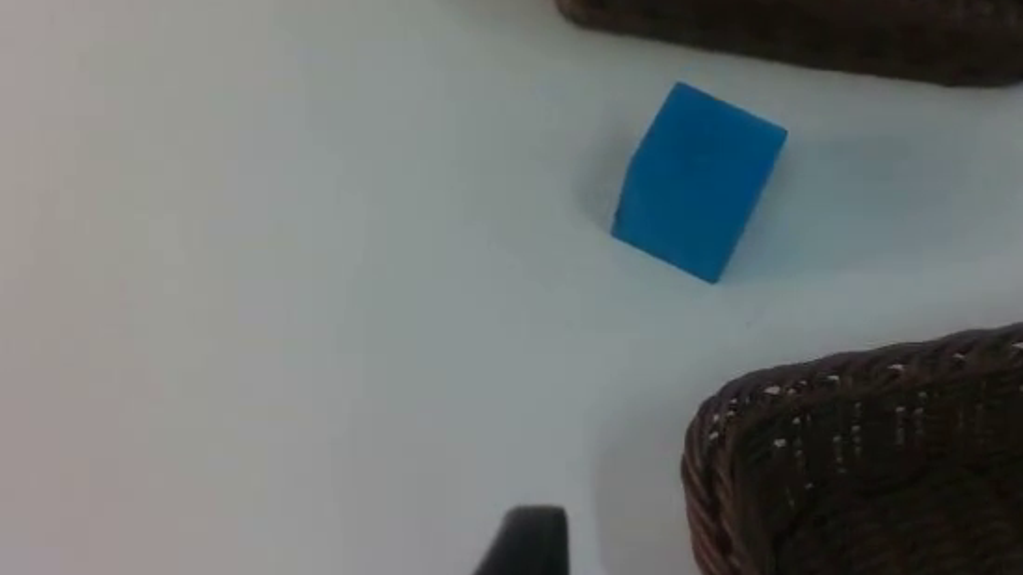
Quick one: is the blue cube under 8 cm wide?
[a] No
[b] Yes
[b]
